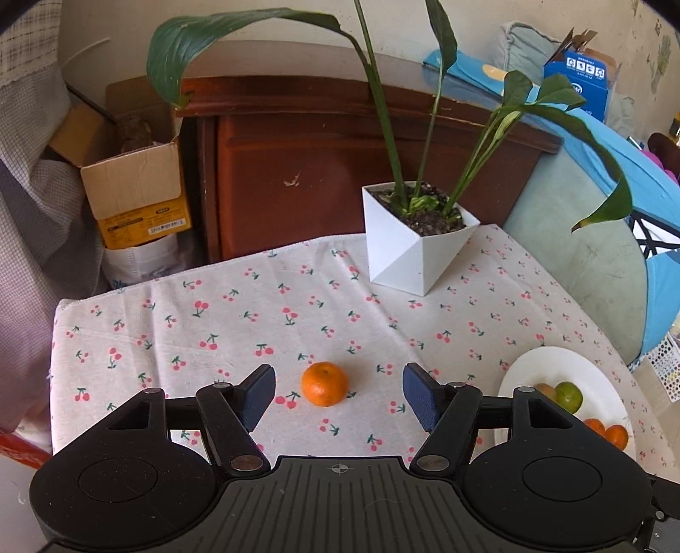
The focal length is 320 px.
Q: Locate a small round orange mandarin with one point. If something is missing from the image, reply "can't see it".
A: <324, 383>
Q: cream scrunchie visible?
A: no
